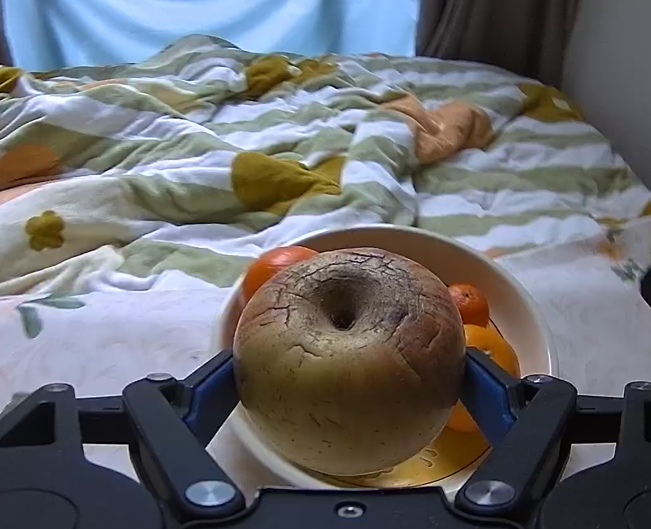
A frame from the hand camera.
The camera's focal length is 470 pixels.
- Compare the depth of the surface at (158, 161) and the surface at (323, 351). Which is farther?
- The surface at (158, 161)
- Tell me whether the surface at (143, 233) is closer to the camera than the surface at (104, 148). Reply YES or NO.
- YES
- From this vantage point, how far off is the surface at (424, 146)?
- 77.5 centimetres
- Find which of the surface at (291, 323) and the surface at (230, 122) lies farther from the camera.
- The surface at (230, 122)
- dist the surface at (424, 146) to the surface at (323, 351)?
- 71.8 centimetres
